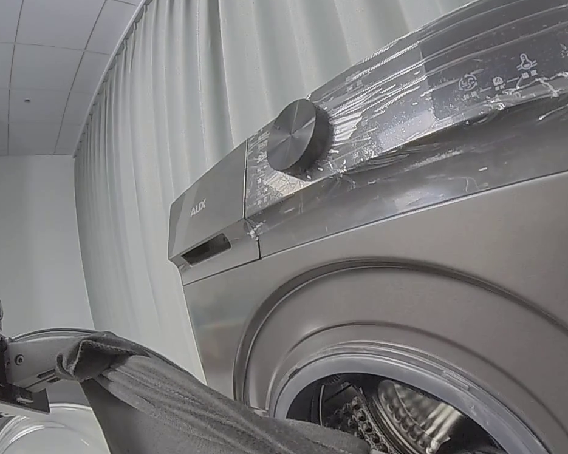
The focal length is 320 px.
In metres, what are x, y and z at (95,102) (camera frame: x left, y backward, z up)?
(1.961, -3.087, 1.313)

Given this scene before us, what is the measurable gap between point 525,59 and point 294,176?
17.7 cm

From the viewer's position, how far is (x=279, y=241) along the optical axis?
280 mm

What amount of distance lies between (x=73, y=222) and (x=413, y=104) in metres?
4.198

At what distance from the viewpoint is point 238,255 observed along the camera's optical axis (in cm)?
32.9

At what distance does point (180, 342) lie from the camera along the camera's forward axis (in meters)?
1.686

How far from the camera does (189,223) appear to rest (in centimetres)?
40.9

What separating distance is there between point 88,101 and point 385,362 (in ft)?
12.570

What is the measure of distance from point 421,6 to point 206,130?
0.927m

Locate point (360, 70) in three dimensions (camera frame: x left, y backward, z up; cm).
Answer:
(-5.2, -22.3, 11.8)

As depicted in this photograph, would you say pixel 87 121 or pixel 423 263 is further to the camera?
pixel 87 121

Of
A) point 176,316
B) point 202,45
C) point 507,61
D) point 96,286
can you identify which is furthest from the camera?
point 96,286

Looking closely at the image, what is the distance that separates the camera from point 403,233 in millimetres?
191

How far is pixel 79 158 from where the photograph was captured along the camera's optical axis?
11.823 feet

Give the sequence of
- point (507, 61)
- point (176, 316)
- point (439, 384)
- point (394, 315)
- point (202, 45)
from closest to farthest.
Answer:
point (507, 61)
point (439, 384)
point (394, 315)
point (202, 45)
point (176, 316)

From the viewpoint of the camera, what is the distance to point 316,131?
0.228 metres

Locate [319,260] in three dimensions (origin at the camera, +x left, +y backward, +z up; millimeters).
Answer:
(-28, -247, -26)

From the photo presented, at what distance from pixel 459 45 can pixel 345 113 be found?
9.0 centimetres

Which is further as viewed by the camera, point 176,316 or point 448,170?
point 176,316

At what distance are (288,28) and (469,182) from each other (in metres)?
1.120

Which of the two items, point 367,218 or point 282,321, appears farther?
point 282,321

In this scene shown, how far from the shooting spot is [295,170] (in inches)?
9.64

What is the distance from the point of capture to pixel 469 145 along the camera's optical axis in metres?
0.155
